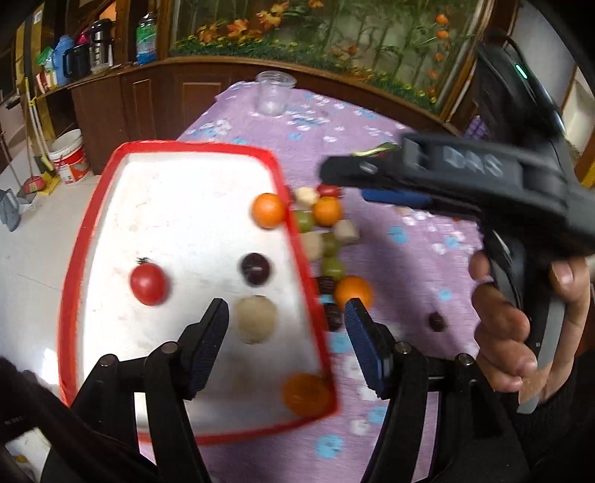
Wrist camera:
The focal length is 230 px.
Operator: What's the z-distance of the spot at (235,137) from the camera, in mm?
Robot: approx. 343 millimetres
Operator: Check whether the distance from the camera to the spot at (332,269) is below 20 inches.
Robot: yes
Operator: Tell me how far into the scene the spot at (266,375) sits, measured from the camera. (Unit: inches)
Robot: approx. 6.1 inches
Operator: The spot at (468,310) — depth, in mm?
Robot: approx. 237 millimetres
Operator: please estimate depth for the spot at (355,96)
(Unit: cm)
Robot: approx. 108.3 centimetres
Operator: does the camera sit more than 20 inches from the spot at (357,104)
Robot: yes
